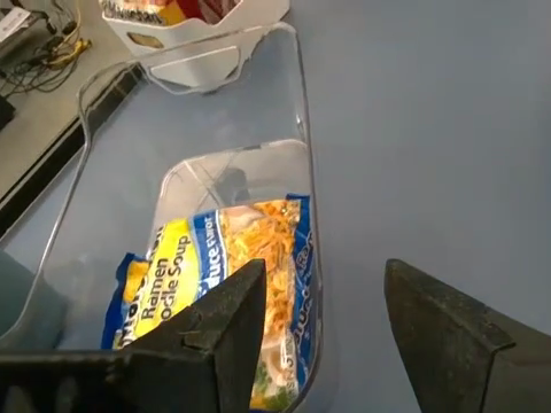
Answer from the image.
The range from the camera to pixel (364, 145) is 31.6 cm.
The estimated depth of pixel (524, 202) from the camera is 24.7 cm.
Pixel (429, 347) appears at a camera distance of 7.6 cm.
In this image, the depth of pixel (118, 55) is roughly 234.4 cm.
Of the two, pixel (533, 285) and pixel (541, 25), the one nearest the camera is pixel (533, 285).
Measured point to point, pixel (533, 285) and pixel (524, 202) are 6.1 cm apart.
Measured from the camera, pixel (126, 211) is 35.1 cm away.
